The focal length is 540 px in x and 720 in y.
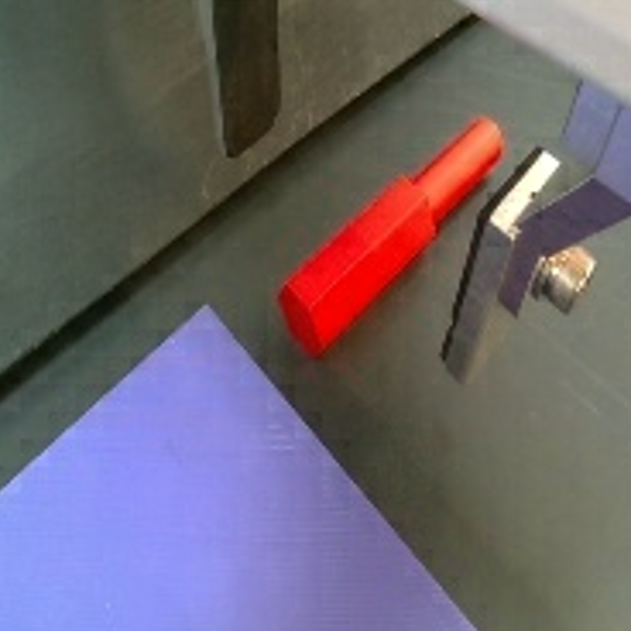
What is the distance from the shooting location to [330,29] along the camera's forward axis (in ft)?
0.750

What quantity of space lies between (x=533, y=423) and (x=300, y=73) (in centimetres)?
13.6

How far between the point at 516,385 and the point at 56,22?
175mm

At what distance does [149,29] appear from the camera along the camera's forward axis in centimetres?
19.3

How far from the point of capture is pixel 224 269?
20.1cm

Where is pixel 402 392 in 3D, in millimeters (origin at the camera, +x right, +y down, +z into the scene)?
(28, 18, 171)

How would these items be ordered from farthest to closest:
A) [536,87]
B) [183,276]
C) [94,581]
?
[536,87] > [183,276] > [94,581]

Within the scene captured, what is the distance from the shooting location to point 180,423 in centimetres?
10.5

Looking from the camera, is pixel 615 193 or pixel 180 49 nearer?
pixel 615 193

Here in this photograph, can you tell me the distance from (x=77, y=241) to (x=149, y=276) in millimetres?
28

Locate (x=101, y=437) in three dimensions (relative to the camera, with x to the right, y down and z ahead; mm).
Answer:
(-42, 18, 104)

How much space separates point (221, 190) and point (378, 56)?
89mm

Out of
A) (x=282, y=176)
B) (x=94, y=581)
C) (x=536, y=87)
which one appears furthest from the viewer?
(x=536, y=87)

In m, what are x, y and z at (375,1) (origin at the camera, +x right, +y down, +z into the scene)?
(0.027, -0.104, 0.240)

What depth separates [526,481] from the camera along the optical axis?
0.504 ft

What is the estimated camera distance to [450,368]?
13.5 cm

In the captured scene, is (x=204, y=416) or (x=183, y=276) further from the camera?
(x=183, y=276)

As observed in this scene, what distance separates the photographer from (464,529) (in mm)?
148

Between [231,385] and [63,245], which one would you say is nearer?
[231,385]

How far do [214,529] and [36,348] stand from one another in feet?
0.404

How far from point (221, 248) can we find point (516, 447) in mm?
117

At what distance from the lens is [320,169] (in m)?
0.226

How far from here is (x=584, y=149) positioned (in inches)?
3.89
